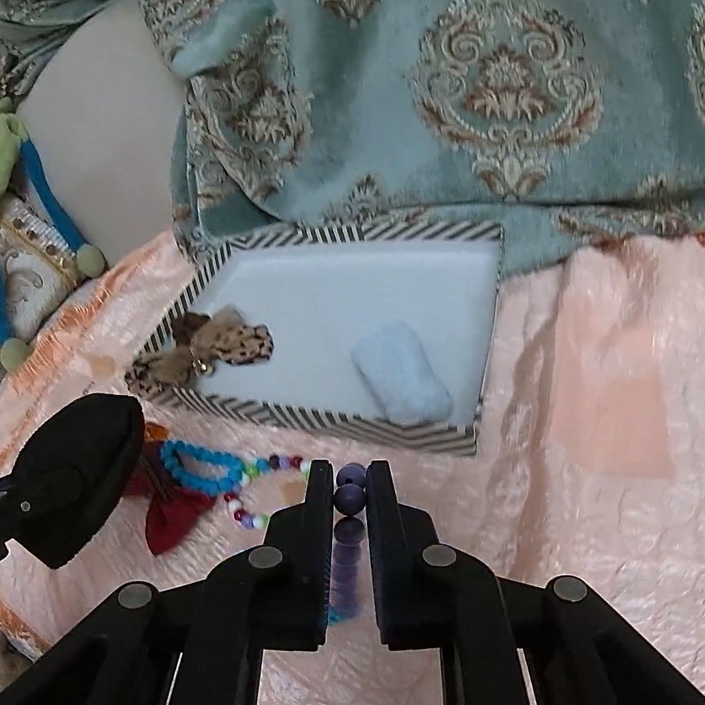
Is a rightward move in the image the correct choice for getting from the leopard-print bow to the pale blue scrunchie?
Yes

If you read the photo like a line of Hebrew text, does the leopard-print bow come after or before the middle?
After

